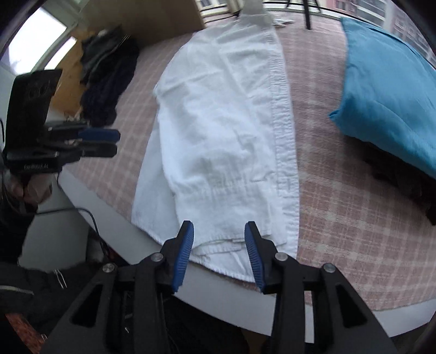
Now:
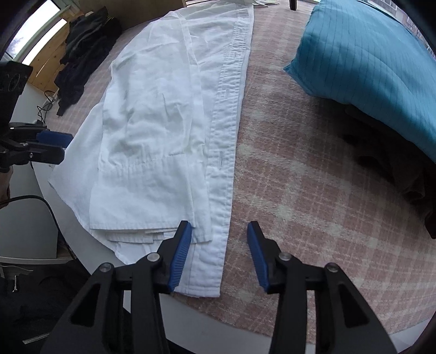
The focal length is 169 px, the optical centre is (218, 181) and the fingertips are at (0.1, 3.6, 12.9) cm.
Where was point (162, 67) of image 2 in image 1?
[216, 98]
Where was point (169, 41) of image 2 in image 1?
[212, 70]
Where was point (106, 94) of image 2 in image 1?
[159, 122]
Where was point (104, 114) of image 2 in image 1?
[164, 141]
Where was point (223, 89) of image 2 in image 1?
[278, 125]
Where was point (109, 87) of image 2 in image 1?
[159, 114]
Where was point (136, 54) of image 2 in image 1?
[185, 82]
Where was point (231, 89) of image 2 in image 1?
[285, 126]
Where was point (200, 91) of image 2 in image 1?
[260, 126]
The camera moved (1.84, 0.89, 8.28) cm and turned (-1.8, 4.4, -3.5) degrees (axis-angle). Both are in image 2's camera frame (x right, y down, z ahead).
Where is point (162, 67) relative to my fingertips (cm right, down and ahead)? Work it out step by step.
Same point in image 1: (216, 98)
Lens distortion: too large to triangulate
Depth ≈ 16.8 cm
Right of the camera ≈ -7.0 cm
Down from the camera ≈ -14.5 cm
Offset = (right, down, depth) - fingertips = (-7.0, -14.5, 16.8) - (0.1, 3.6, 12.9) = (-7.1, -18.1, 3.9) cm
Would closing now pinch that exact spot? no
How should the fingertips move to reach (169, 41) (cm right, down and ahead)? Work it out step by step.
Same point in image 1: (212, 70)
Lens distortion: too large to triangulate
Depth ≈ 17.9 cm
Right of the camera ≈ -7.4 cm
Down from the camera ≈ -21.2 cm
Offset = (right, down, depth) - fingertips = (-7.4, -21.2, 17.9) - (0.1, 3.6, 12.9) = (-7.5, -24.8, 5.0) cm
Would closing now pinch that exact spot? no
